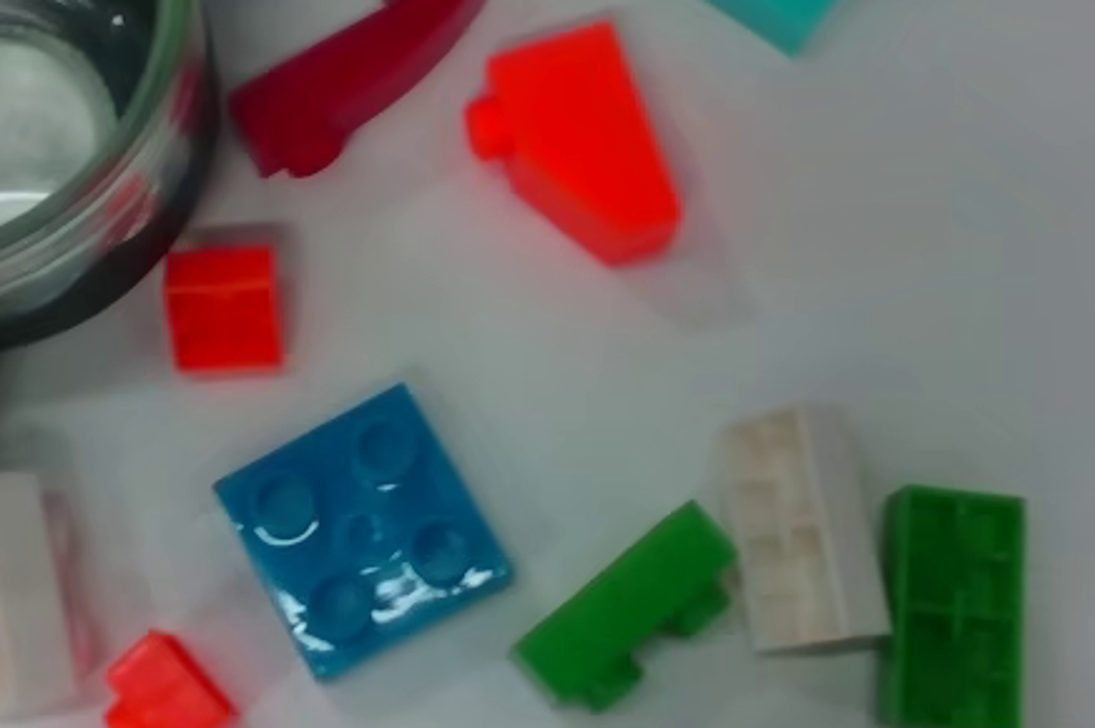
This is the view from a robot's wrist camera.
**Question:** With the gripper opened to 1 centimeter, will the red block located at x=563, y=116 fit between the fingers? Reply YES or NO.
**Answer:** NO

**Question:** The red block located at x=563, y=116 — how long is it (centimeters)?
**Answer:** End to end, the red block located at x=563, y=116 spans about 3.5 centimeters.

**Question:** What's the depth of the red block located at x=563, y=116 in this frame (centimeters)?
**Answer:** Looking through the camera, the red block located at x=563, y=116 is about 22.7 centimeters away.

